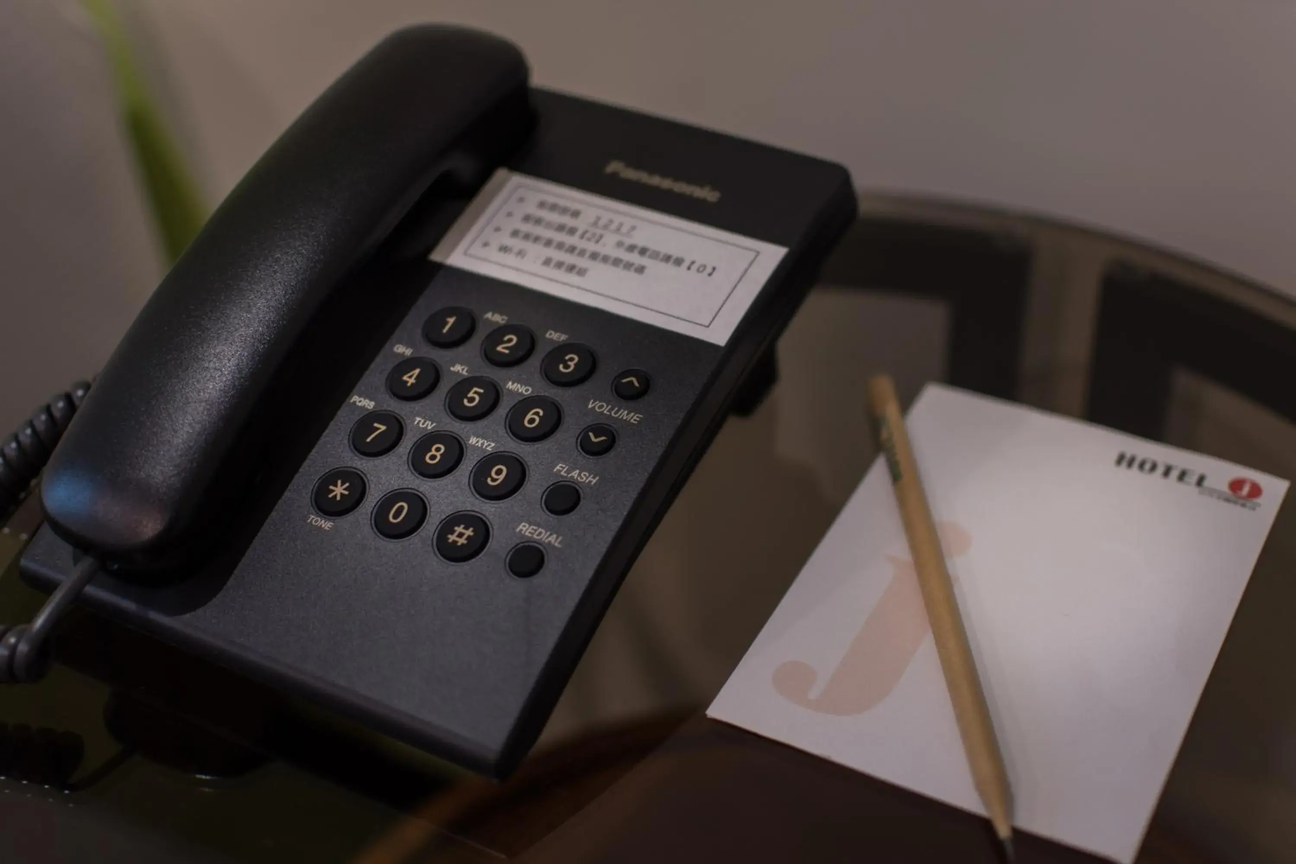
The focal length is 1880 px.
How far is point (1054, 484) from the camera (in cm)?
53.8
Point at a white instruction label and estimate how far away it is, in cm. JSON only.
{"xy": [611, 255], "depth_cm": 52.9}
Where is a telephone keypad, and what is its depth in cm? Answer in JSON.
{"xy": [455, 443], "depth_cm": 48.8}
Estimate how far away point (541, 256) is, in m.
0.531
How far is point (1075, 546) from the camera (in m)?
0.517
